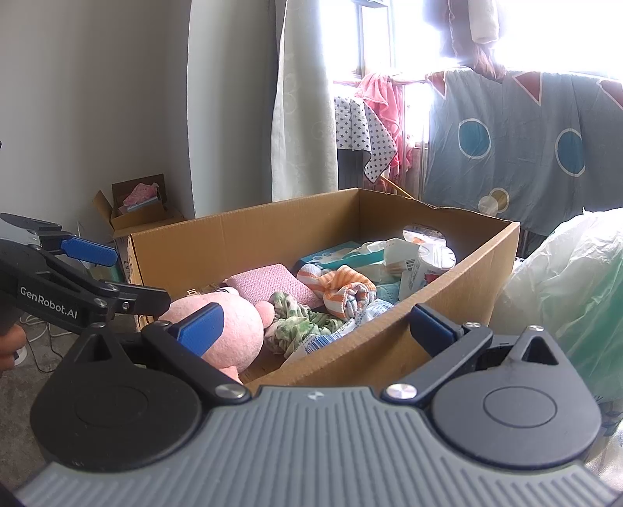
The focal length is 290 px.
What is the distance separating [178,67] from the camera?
590 millimetres

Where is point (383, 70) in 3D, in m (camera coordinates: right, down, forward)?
(0.514, -1.324, 1.870)

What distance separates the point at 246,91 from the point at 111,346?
0.762 metres

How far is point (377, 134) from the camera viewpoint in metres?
1.194

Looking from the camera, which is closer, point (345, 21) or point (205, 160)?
point (205, 160)

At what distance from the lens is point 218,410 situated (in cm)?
5.8

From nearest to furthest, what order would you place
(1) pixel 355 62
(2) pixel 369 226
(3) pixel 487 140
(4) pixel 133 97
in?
(2) pixel 369 226 < (4) pixel 133 97 < (3) pixel 487 140 < (1) pixel 355 62

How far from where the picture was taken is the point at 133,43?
0.716m

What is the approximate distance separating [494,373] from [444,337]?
0.124ft

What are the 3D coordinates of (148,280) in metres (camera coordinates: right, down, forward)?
(-0.217, 0.043, 0.339)

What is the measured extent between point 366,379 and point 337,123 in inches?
43.25

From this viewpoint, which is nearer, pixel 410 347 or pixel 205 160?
pixel 410 347

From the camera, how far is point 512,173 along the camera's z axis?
125.2 cm

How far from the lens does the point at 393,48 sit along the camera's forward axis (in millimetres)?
1623

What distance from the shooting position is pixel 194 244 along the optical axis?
0.373m

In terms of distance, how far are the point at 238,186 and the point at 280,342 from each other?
0.573 m

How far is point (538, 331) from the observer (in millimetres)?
80

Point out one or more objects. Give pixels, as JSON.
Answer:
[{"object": "plush toy", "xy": [234, 324]}]
